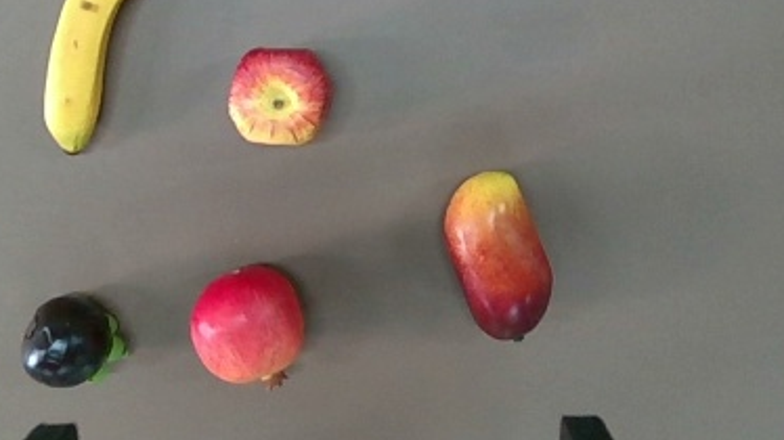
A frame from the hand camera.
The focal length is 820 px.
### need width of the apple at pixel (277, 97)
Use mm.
approximately 64mm

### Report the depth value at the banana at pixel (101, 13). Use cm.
approximately 52.2cm

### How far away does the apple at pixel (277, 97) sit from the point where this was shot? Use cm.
approximately 51.3cm

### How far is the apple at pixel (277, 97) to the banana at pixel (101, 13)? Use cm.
approximately 12.7cm

